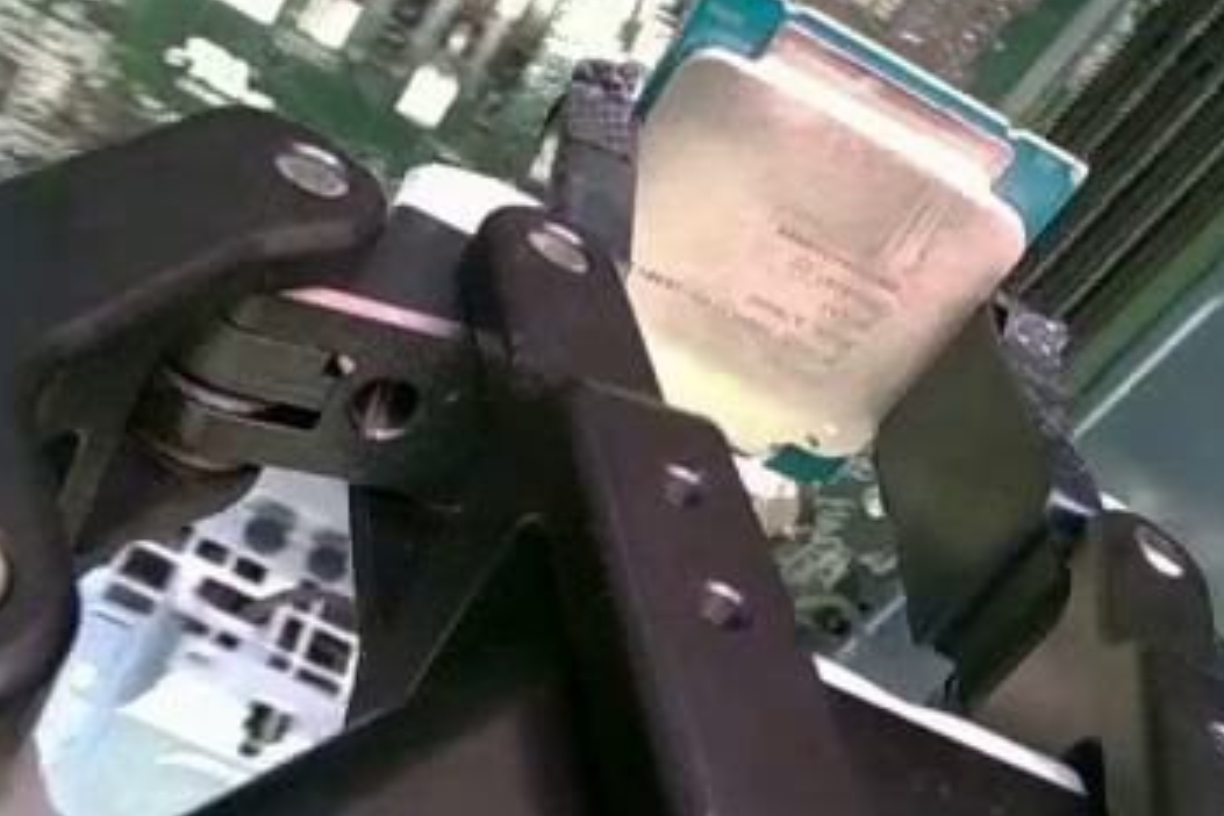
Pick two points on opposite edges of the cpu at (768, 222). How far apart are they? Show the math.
Actual span ≈ 4.0 cm
Endpoints: (640, 148), (953, 331)
Span in the image = √((953 − 640)² + (331 − 148)²) = 363 px
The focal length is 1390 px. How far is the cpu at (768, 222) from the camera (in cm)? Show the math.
Depth = focal length × actual span / span in the image = 1390 × 4.0 / 363 = 15.3 cm
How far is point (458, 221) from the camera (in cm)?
11.8
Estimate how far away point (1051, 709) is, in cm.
10.8
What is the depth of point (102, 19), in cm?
25.9
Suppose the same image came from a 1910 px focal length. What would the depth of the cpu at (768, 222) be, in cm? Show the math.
Depth = focal length × actual span / span in the image = 1910 × 4.0 / 363 = 21.0 cm
